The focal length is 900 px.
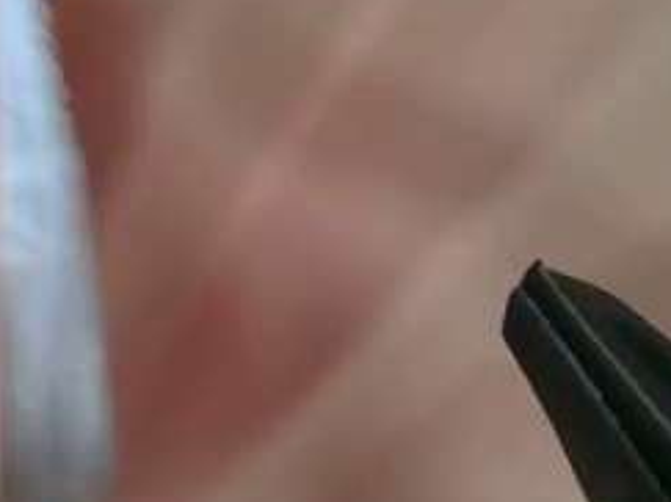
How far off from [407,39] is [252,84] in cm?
8.8

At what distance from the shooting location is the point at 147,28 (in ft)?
1.65

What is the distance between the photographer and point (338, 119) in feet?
1.77

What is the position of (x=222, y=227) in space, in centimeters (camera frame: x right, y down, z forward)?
(-7.8, -1.6, 61.8)

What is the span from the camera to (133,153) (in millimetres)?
574

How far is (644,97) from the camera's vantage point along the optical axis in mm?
520

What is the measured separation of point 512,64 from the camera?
0.51 m

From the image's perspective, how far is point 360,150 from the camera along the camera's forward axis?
55.9cm

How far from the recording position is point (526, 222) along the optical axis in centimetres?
59.3

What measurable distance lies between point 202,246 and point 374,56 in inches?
7.73

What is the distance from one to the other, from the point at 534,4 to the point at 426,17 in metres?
0.05

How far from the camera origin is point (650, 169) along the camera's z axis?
1.828ft

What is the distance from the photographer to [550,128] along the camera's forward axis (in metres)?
0.54

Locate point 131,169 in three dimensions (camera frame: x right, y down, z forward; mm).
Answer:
(-135, -55, 585)

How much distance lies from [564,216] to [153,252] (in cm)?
27.0

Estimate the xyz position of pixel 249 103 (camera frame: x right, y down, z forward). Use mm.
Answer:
(-52, -86, 536)

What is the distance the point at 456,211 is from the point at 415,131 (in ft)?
0.23

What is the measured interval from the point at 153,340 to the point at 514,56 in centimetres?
36.7
